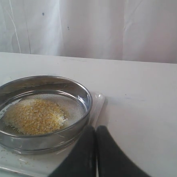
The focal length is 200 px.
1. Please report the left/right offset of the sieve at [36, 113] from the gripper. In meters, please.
Roughly 0.106m to the left.
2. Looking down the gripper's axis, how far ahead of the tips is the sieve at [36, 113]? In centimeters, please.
24.4cm from the fingertips.
